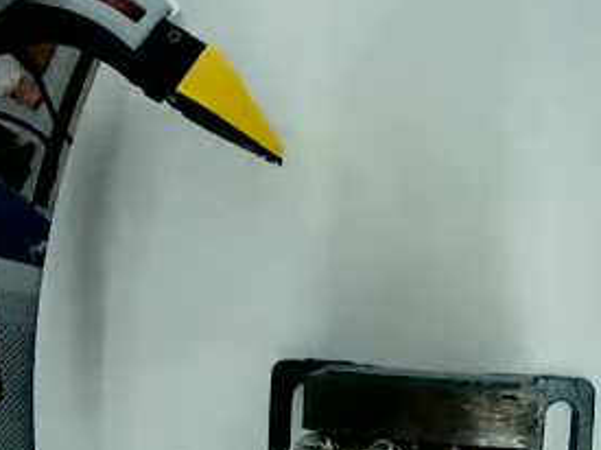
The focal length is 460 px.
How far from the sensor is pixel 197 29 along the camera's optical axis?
290mm

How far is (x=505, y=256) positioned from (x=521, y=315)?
2.7 centimetres

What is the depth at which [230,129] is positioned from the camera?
0.535 ft

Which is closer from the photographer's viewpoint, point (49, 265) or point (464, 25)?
point (464, 25)

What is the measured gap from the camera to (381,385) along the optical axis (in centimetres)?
14.4

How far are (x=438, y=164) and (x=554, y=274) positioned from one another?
0.239 ft

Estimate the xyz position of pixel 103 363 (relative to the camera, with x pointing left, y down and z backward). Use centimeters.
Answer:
(11.8, 7.4, -24.4)

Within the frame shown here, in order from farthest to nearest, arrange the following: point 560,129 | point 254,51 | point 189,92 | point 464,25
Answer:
point 254,51 > point 464,25 > point 560,129 > point 189,92

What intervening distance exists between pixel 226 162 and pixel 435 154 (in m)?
0.11

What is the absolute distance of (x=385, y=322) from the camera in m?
0.19

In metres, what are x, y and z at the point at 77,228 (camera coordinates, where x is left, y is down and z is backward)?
(0.147, -0.001, -0.278)

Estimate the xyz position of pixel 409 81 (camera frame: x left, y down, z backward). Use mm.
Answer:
(-52, -74, -224)

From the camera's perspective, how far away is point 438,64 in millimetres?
222

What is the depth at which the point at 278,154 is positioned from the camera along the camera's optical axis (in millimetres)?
168

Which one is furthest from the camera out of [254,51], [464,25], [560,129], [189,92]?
[254,51]

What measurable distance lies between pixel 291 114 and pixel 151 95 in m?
0.10

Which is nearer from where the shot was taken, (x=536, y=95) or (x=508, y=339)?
(x=508, y=339)

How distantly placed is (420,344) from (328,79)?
144mm

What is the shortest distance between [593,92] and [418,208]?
0.11 m

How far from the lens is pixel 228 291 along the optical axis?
0.23 metres

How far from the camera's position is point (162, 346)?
0.759ft

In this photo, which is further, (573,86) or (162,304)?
(162,304)

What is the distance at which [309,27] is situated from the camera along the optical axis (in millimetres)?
257
